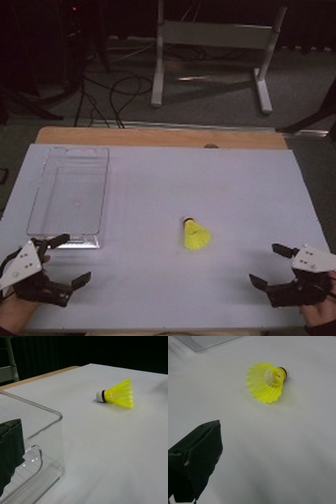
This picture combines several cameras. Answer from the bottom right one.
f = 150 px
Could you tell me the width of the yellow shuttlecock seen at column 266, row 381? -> 6.1 cm
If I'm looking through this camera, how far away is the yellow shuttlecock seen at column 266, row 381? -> 26.4 cm
